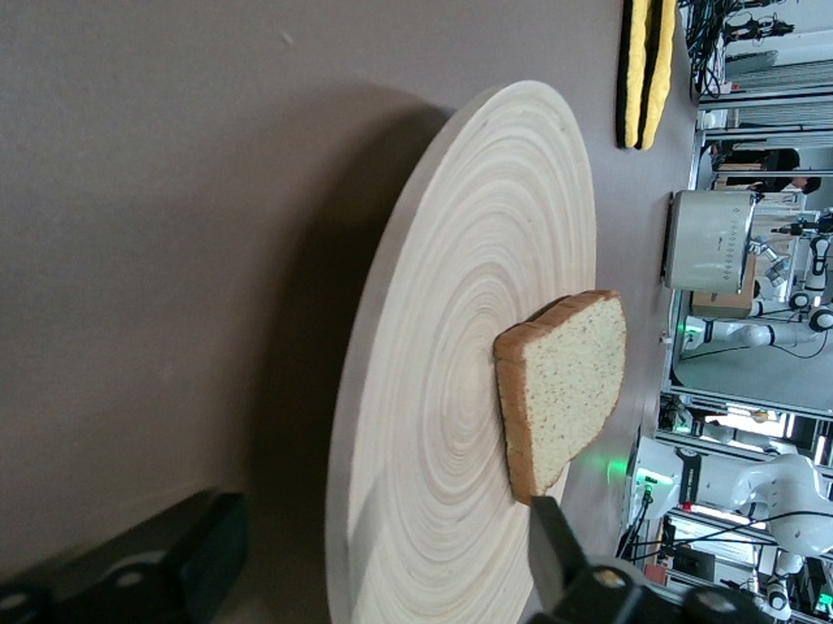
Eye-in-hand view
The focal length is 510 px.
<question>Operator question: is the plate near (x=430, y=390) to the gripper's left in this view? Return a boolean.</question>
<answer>false</answer>
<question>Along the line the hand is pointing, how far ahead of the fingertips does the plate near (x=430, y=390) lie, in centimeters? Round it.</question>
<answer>7 cm</answer>
